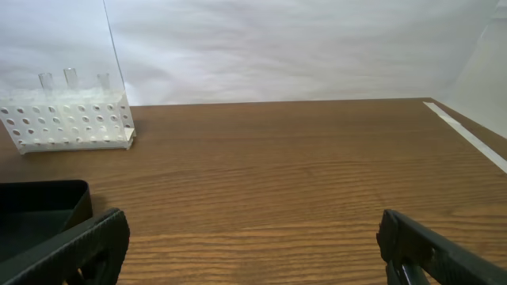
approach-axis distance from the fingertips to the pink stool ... No pink stool in this image.
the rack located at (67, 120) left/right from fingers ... 12.5in left.
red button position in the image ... Not in this picture.
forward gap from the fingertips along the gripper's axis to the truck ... No truck in view.
